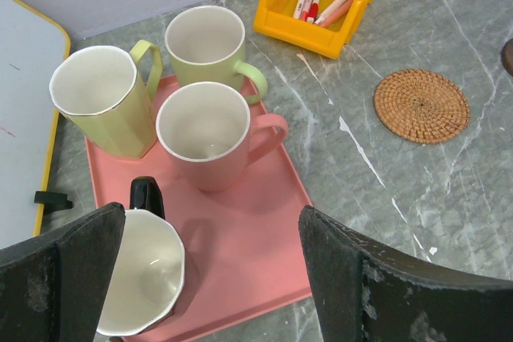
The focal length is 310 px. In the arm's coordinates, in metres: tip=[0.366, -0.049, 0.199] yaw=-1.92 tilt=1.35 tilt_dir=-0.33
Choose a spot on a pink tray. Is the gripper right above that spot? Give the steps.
Pink tray: pixel (236, 224)
Spot straight below the gripper: (231, 270)
Error right in the image: about 0.006 m
Error up in the image: about 0.048 m
Image right, in the arm's axes = (cos(yaw), sin(yaw)) = (cos(-1.92), sin(-1.92)) = (-0.342, -0.940)
Image up, in the arm's axes = (-sin(yaw), cos(yaw)) = (0.940, -0.342)
Move = error right * image right + error up * image up = 0.006 * (-0.342, -0.940) + 0.048 * (0.940, -0.342) = (0.043, -0.022) m
Goal = tip + move = (0.366, -0.049) + (0.043, -0.022) = (0.409, -0.071) m
Length of the move = sqrt(0.043^2 + (-0.022)^2) = 0.048 m
Lined up (within 0.02 m)? 0.048 >= 0.02, so no
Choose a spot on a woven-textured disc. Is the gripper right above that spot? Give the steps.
Woven-textured disc: pixel (421, 103)
Spot straight below the gripper: (231, 270)
Error right in the image: about 0.230 m
Error up in the image: about 0.192 m
Image right, in the arm's axes = (cos(yaw), sin(yaw)) = (cos(-1.92), sin(-1.92)) = (-0.342, -0.940)
Image up, in the arm's axes = (-sin(yaw), cos(yaw)) = (0.940, -0.342)
Move = error right * image right + error up * image up = 0.230 * (-0.342, -0.940) + 0.192 * (0.940, -0.342) = (0.102, -0.282) m
Goal = tip + move = (0.366, -0.049) + (0.102, -0.282) = (0.468, -0.331) m
Length of the move = sqrt(0.102^2 + (-0.282)^2) = 0.300 m
Lined up (within 0.02 m)? 0.300 >= 0.02, so no
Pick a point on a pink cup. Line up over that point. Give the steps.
Pink cup: pixel (206, 128)
Spot straight below the gripper: (231, 270)
Error right in the image: about -0.023 m
Error up in the image: about 0.137 m
Image right, in the arm's axes = (cos(yaw), sin(yaw)) = (cos(-1.92), sin(-1.92)) = (-0.342, -0.940)
Image up, in the arm's axes = (-sin(yaw), cos(yaw)) = (0.940, -0.342)
Move = error right * image right + error up * image up = -0.023 * (-0.342, -0.940) + 0.137 * (0.940, -0.342) = (0.137, -0.025) m
Goal = tip + move = (0.366, -0.049) + (0.137, -0.025) = (0.503, -0.074) m
Length of the move = sqrt(0.137^2 + (-0.025)^2) = 0.139 m
Lined up already (within 0.02 m)? 0.139 >= 0.02, so no
